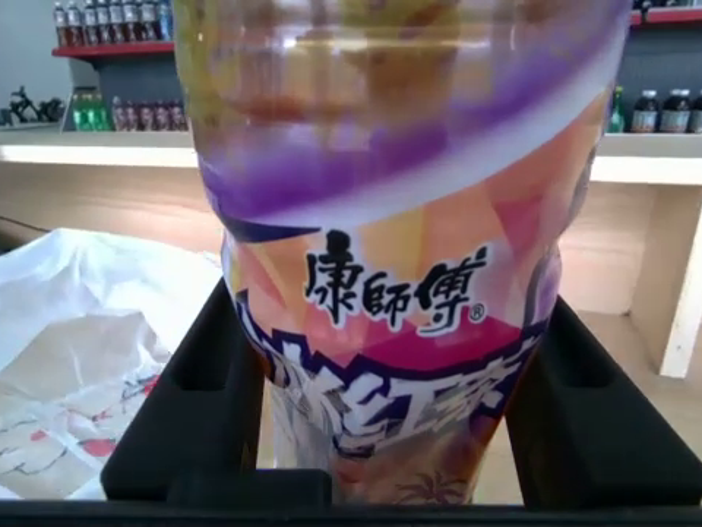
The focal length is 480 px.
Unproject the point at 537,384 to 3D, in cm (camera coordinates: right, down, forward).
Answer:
(3.4, 2.2, 8.7)

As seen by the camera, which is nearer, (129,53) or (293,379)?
(293,379)

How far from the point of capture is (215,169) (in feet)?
0.223

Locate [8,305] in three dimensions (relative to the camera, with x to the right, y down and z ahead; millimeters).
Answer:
(-292, 36, 405)

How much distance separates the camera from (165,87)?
2.118 m

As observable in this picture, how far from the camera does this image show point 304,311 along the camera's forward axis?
0.236ft

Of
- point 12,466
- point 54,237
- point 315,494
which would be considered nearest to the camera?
point 315,494

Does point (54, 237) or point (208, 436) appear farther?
point (54, 237)

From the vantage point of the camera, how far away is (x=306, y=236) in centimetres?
6.5

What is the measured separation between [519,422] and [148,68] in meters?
2.379

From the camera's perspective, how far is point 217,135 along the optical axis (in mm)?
64

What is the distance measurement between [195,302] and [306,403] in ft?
1.267

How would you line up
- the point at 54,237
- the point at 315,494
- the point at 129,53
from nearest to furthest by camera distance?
the point at 315,494 < the point at 54,237 < the point at 129,53

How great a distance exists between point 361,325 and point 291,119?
0.101 feet

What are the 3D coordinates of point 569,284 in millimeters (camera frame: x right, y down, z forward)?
(224, 22, 498)

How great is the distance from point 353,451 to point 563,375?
40mm

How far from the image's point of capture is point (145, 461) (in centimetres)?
6.8

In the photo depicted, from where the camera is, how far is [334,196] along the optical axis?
0.200ft

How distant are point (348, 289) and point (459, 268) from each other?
1.6 cm

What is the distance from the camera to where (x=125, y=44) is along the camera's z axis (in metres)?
1.998

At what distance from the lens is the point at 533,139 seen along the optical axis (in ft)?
0.194

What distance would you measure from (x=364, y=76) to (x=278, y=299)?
1.39 inches

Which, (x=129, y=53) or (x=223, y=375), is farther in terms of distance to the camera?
(x=129, y=53)
